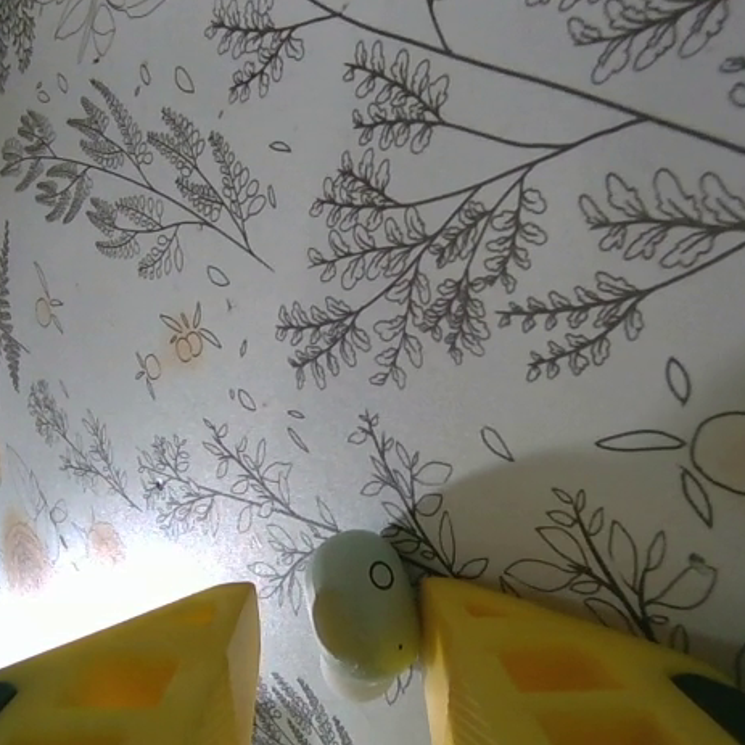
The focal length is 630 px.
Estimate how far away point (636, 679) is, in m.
0.06
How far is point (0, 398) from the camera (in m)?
0.20
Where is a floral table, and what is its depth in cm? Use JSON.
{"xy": [538, 229], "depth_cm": 7.6}
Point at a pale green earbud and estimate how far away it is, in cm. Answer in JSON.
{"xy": [359, 612], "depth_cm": 9.1}
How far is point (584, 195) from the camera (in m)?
0.07
